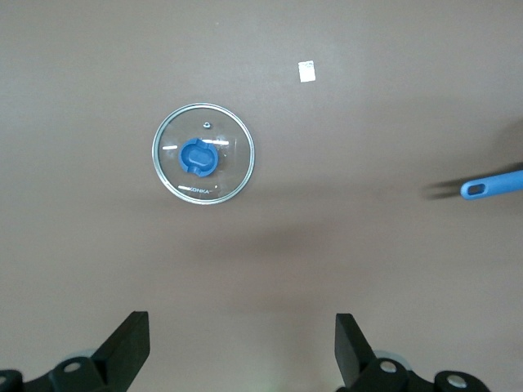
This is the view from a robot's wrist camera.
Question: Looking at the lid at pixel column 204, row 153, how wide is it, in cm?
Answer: approximately 17 centimetres

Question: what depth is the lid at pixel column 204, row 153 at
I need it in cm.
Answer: approximately 50 centimetres

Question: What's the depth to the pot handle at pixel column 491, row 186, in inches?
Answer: approximately 18 inches

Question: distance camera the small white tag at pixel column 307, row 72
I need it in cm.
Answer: approximately 51 centimetres

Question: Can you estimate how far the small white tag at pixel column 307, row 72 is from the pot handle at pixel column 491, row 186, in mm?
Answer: approximately 329 millimetres

